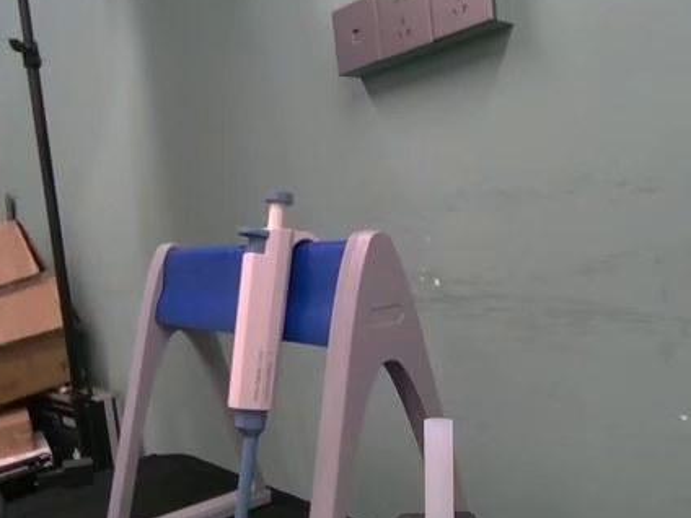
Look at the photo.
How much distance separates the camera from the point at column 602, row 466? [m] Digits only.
0.680

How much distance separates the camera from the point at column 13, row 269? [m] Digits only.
1.715

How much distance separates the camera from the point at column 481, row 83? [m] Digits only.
0.757

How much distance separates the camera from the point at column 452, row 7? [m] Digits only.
0.732

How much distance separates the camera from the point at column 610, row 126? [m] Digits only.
0.643

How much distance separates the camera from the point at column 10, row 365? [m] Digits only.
1.682

